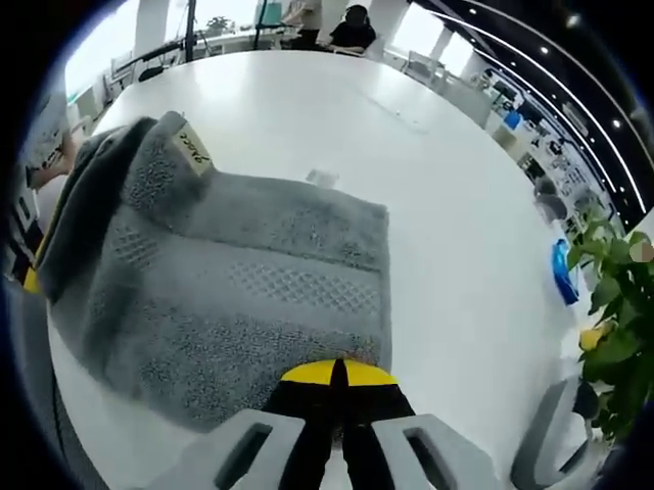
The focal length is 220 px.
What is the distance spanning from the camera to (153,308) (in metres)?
0.089

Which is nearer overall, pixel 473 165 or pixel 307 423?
pixel 307 423

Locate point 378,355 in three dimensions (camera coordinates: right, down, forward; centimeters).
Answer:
(2.4, 5.4, 11.0)

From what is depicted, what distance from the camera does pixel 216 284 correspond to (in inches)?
4.13

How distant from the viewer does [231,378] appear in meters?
0.088

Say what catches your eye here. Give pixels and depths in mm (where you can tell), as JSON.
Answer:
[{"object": "small label", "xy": [191, 153]}, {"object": "towel", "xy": [255, 296], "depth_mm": 109}, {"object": "green plant", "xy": [614, 337]}, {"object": "small white tag", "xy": [323, 179], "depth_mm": 191}]

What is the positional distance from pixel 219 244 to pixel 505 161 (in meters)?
0.781

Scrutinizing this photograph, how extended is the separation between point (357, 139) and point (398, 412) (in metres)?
0.279

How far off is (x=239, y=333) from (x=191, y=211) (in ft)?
0.277

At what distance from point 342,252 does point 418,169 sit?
0.630 ft

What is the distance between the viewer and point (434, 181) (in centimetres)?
24.7

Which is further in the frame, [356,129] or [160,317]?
[356,129]

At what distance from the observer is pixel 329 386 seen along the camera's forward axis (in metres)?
0.077

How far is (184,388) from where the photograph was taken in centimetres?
7.7

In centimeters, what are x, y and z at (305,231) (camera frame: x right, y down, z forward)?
(-1.8, -1.7, 13.1)

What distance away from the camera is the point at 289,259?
12.2cm

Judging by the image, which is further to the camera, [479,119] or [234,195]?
[479,119]

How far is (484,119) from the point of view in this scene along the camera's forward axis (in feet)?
3.493
